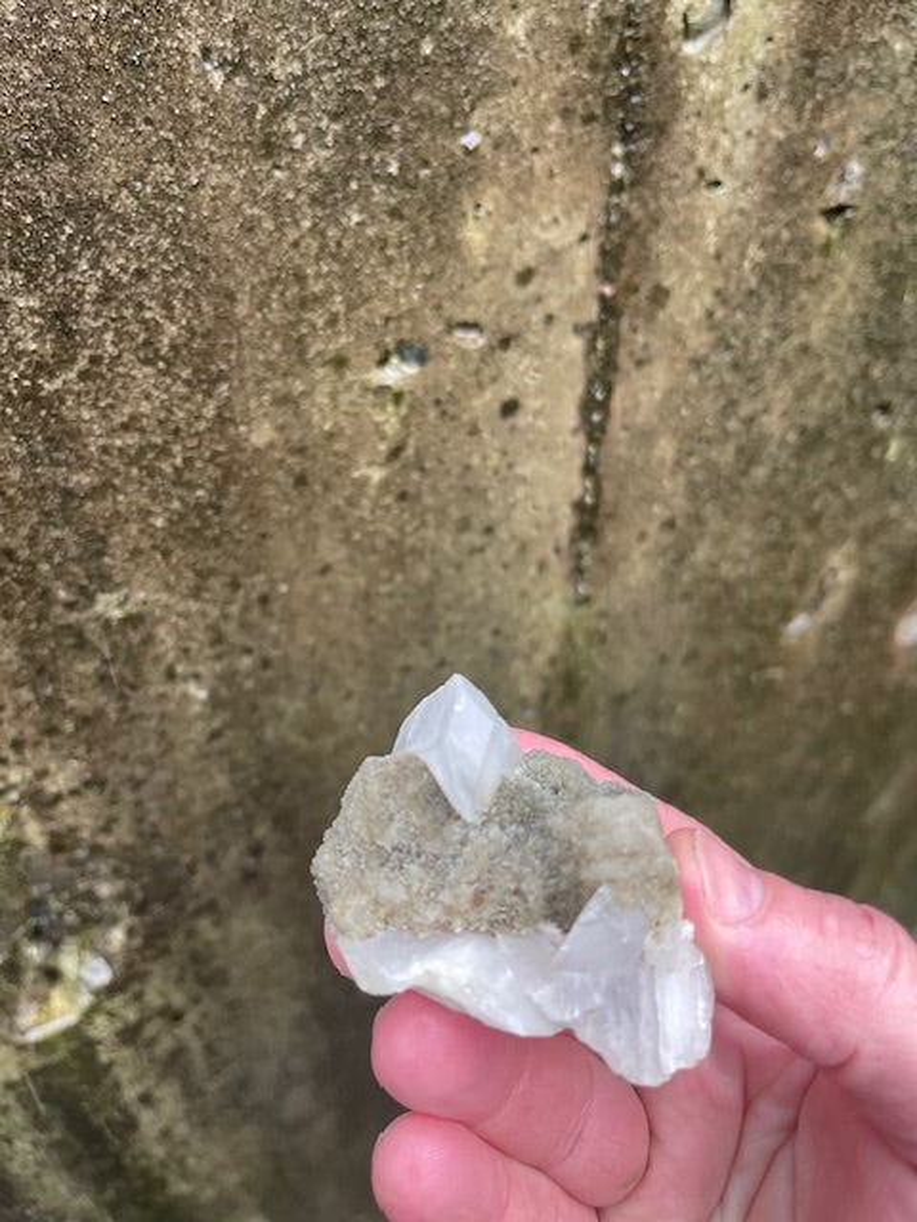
Is the mineral specimen at less than 50 centimetres from the camera?
Answer: yes
Is the pointed crystal tip at pixel (461,745) at less than 17 centimetres from the camera?
Answer: no
Is the spot at pixel (96,304) at less than 13 centimetres from the camera?
Answer: no
Is the spot at pixel (253,613) at less than 50 centimetres from the camera?
Answer: yes
Is the spot at pixel (197,789) at less than 40 centimetres from the camera?
Answer: yes
